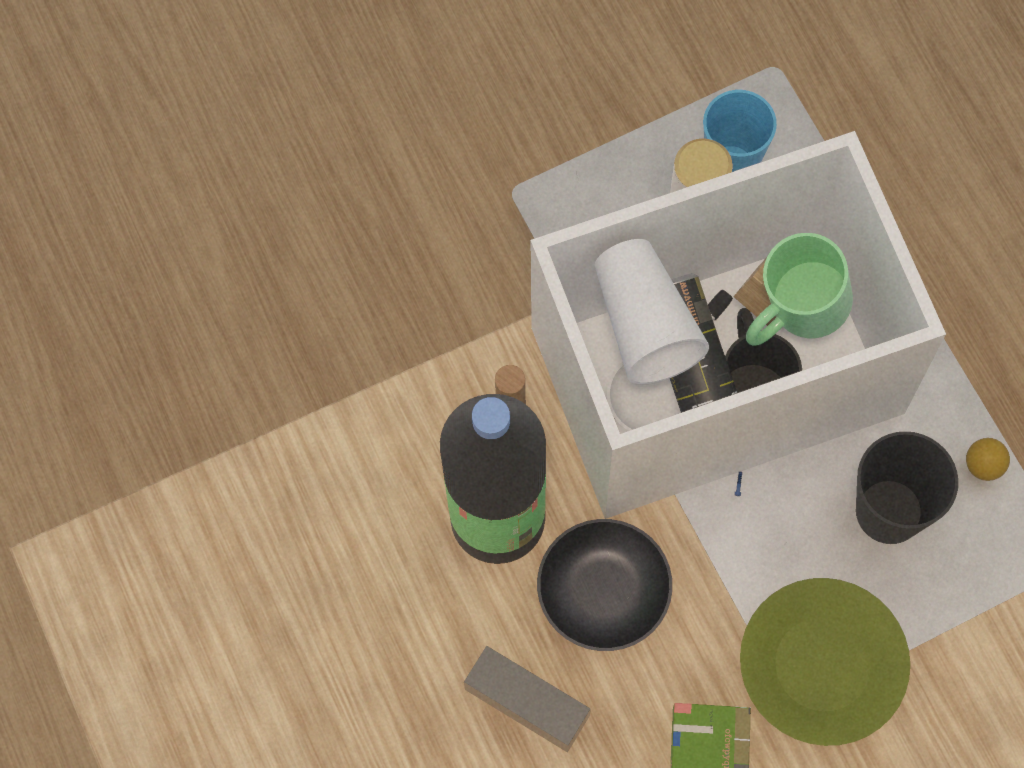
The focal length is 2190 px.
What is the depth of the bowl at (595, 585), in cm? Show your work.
True span ~ 12.1 cm
Endpoints: (537, 585), (671, 585)
Span in pixels = 671 - 537 = 134 px
Depth = focal length * true span / span in pixels = 2190 * 12.1 / 134 = 197.8 cm
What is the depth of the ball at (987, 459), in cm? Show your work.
True span ~ 3.9 cm
Endpoints: (966, 459), (1009, 459)
Span in pixels = 1009 - 966 = 43 px
Depth = focal length * true span / span in pixels = 2190 * 3.9 / 43 = 198.6 cm
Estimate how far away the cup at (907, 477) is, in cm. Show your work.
True span ~ 9.6 cm
Endpoints: (907, 431), (907, 539)
Span in pixels = 539 - 431 = 108 px
Depth = focal length * true span / span in pixels = 2190 * 9.6 / 108 = 194.7 cm
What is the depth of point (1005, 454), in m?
2.00
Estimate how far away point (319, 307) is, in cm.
301.0
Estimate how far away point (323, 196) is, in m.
3.06
